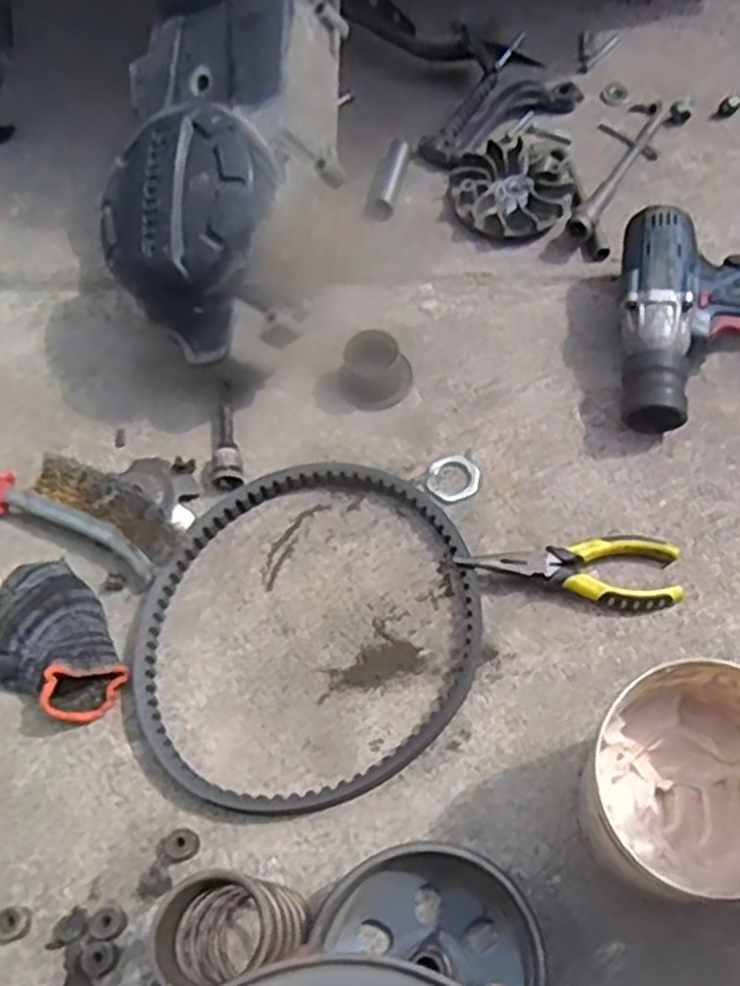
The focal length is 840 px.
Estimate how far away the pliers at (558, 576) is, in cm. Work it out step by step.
Edges: (453, 560), (679, 558)
Physical size across the view ≈ 16.1 cm
Apparent size = sqrt((679 - 453)^2 + (560 - 558)^2) = 226 px
Distance = focal length * physical size / apparent size = 840 * 16.1 / 226 = 59.8 cm
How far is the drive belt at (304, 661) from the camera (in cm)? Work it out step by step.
Edges: (128, 643), (483, 643)
Physical size across the view ≈ 24.5 cm
Apparent size = 483 - 128 = 355 px
Distance = focal length * physical size / apparent size = 840 * 24.5 / 355 = 58.0 cm
